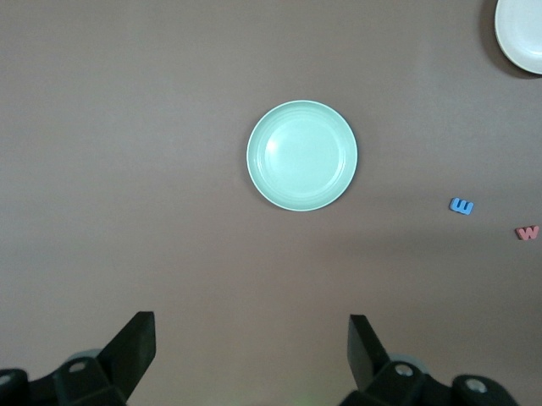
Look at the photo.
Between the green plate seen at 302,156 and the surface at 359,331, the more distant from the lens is the green plate seen at 302,156.
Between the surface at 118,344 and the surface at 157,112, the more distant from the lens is the surface at 157,112.
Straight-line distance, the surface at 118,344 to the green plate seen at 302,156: 20.8in.
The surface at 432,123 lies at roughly 23.6in from the camera.
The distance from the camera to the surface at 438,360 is 26.4in.
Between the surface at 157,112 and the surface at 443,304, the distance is 26.6in.
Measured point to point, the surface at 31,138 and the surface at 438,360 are 36.6in apart.
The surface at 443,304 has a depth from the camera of 25.7in.
